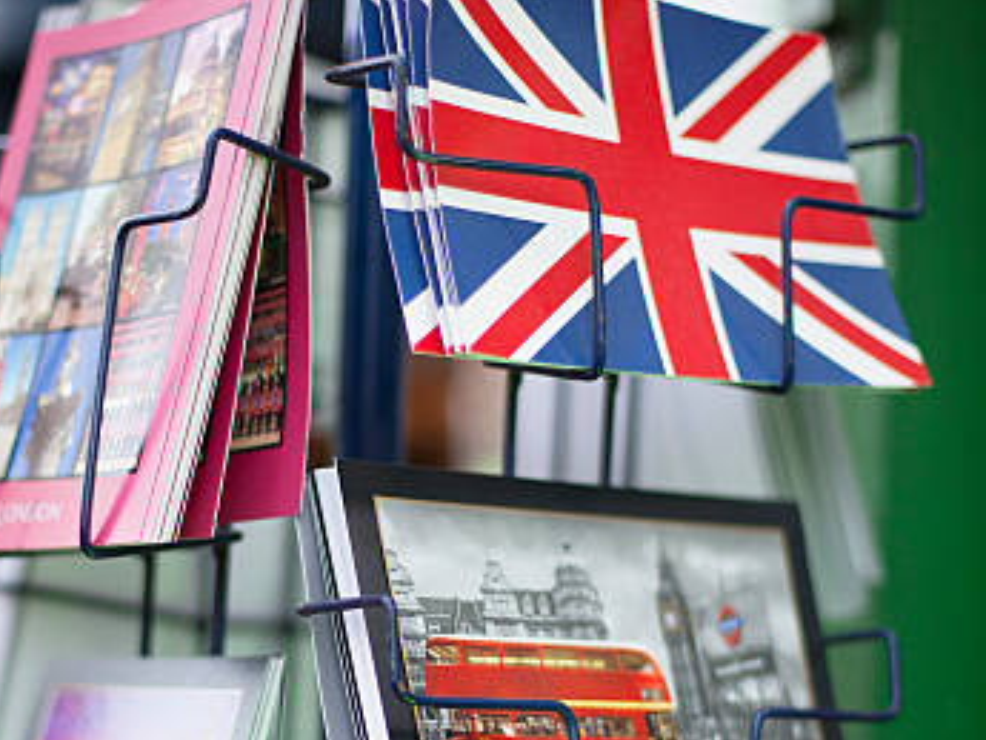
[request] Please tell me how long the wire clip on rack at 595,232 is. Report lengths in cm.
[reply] 14.8
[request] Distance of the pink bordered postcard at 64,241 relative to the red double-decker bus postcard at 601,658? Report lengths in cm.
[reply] 18.6
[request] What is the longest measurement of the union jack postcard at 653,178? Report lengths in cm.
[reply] 17.1
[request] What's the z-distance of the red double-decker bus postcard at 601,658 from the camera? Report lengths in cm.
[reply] 67.2
